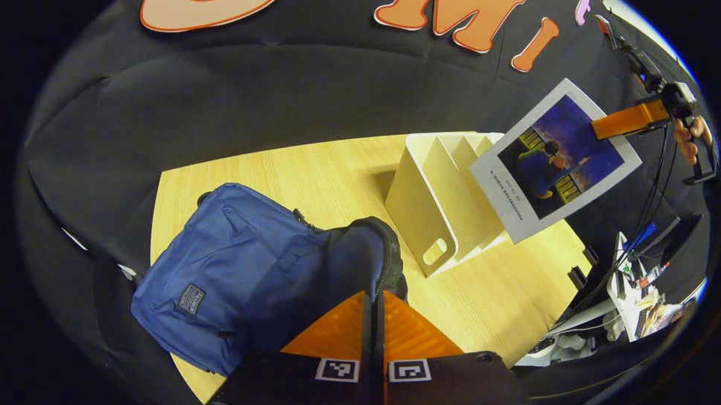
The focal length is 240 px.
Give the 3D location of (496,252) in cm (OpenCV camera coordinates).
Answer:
(33.6, 14.3, 51.0)

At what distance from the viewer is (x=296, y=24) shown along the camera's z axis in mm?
281

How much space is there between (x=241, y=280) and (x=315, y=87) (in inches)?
17.13

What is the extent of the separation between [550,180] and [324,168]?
488mm

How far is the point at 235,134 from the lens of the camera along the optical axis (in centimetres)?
47.3

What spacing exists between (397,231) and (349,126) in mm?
339

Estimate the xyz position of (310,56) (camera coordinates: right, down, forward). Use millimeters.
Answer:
(-98, -310, 360)

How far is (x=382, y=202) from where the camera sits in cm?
55.3

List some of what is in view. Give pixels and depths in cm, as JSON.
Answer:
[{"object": "blue fabric schoolbag", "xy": [229, 275], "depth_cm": 28.8}]

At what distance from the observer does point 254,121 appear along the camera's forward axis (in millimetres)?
464

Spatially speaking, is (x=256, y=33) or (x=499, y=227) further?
(x=499, y=227)

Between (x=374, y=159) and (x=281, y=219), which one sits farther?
(x=374, y=159)

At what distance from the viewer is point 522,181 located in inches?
10.66

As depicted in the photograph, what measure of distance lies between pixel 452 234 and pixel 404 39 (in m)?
0.45

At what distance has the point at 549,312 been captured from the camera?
16.08 inches

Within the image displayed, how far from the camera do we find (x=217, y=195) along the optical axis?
33.4 centimetres

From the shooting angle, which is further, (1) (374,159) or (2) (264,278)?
(1) (374,159)

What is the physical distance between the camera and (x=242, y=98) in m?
0.39
